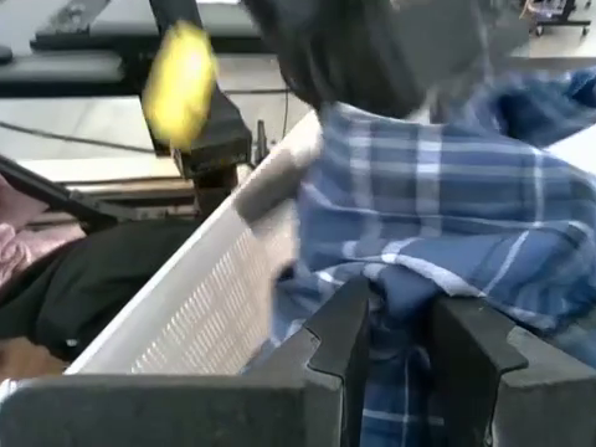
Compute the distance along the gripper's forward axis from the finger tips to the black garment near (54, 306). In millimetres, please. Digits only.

168

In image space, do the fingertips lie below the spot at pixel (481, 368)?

no

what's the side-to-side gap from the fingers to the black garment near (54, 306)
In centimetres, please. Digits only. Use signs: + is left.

+24.2

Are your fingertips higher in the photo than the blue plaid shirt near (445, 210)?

no

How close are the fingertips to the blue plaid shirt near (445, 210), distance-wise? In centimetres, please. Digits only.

2.6

